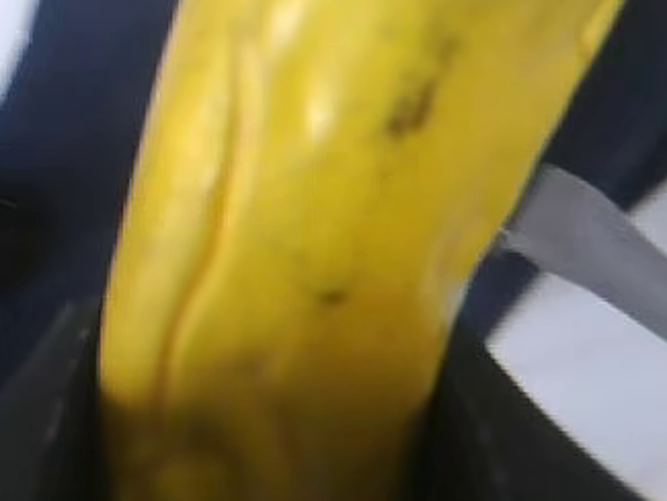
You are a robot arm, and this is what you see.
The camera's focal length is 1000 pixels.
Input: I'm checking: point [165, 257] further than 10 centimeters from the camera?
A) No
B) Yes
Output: A)
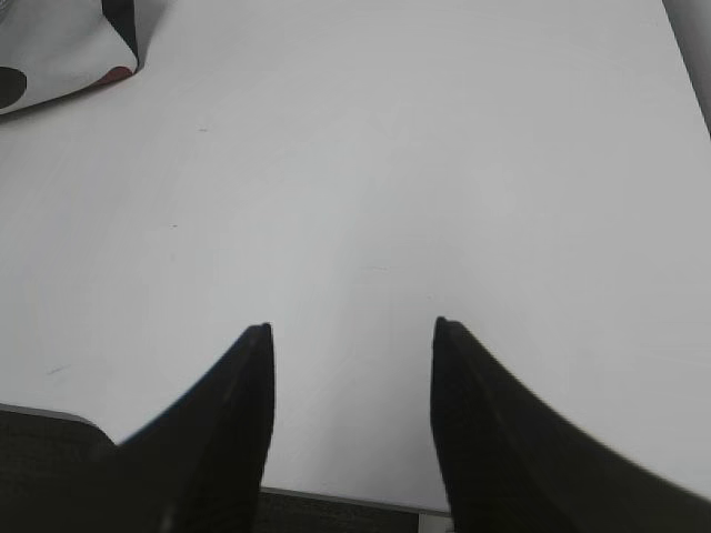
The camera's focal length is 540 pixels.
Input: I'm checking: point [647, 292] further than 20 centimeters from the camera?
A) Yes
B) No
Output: A)
